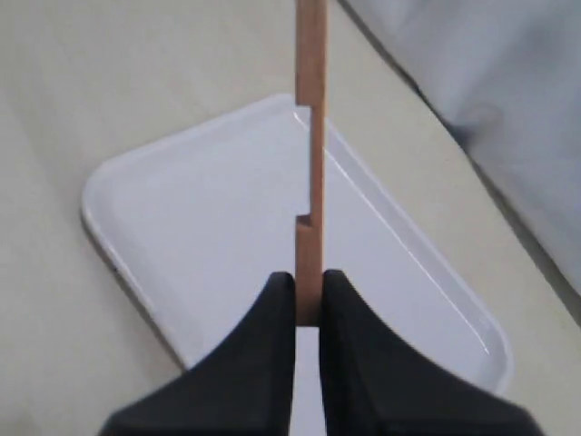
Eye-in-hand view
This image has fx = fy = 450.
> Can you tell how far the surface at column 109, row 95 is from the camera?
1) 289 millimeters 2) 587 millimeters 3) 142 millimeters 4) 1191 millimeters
1)
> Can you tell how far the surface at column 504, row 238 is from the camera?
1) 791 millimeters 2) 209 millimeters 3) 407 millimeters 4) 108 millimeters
3)
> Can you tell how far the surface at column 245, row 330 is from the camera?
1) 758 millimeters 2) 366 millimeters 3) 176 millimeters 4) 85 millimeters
4)
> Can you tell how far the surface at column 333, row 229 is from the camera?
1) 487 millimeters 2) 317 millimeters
2)
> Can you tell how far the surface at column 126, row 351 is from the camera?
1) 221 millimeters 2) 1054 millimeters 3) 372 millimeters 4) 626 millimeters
1)
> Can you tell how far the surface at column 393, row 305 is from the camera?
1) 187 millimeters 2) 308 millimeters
2)
